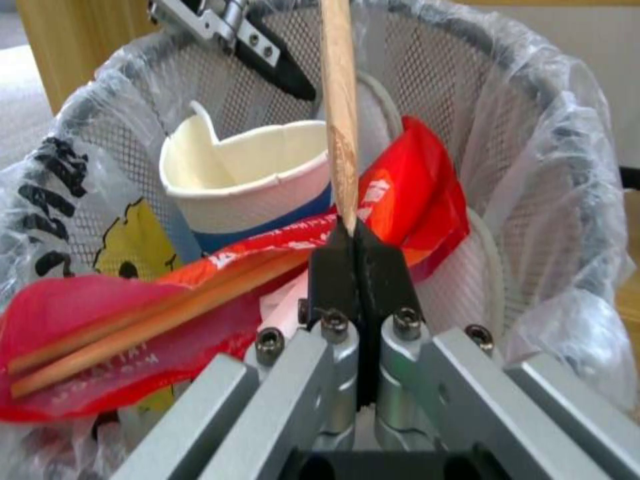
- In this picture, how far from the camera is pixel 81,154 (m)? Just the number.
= 0.139
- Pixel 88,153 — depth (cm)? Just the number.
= 14.2
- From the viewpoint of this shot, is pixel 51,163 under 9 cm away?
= no
